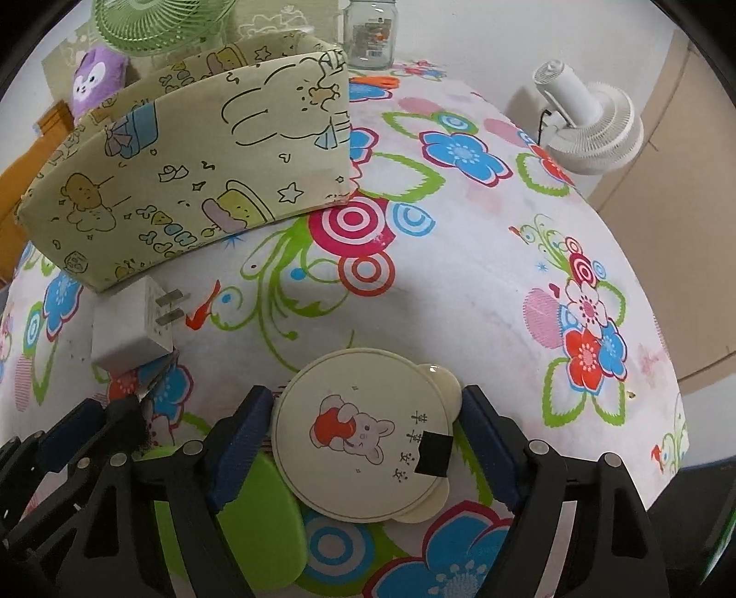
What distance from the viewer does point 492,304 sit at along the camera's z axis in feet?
0.468

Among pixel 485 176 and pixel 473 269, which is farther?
pixel 485 176

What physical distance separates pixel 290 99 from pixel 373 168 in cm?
10.4

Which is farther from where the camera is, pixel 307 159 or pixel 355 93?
pixel 355 93

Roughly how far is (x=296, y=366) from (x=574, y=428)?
0.494ft

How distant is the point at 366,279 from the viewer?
14.6cm

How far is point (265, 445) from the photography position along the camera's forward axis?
0.107 m

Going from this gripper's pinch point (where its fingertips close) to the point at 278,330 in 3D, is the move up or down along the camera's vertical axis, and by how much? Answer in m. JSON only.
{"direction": "up", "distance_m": 0.029}

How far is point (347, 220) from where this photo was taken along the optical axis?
0.163m

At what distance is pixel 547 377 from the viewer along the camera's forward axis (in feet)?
0.414

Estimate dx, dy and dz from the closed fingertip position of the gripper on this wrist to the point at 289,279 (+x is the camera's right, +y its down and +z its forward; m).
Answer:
(-0.041, -0.055, 0.015)

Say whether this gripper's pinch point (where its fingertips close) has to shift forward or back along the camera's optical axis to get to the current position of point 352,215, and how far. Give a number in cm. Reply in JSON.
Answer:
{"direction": "forward", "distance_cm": 3.6}

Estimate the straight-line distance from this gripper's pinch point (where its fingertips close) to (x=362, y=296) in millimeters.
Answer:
47

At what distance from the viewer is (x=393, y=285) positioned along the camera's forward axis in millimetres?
145

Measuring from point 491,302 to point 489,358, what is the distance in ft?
0.105

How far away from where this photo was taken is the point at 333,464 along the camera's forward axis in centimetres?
9.9

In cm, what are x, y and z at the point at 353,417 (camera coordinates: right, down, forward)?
(-0.5, 4.1, 10.7)

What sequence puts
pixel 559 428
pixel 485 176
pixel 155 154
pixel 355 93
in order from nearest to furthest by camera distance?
pixel 155 154 → pixel 559 428 → pixel 485 176 → pixel 355 93

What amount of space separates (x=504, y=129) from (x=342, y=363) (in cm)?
30.5

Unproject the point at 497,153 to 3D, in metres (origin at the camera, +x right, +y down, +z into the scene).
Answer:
(0.122, -0.149, 0.211)

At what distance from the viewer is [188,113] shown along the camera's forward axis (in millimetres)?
75

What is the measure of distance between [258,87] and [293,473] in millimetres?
155

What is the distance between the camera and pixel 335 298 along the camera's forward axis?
0.461 ft

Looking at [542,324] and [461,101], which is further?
[461,101]

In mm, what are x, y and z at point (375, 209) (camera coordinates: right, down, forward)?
(6, -66, 168)

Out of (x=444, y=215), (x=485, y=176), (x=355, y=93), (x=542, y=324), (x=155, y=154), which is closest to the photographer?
(x=155, y=154)
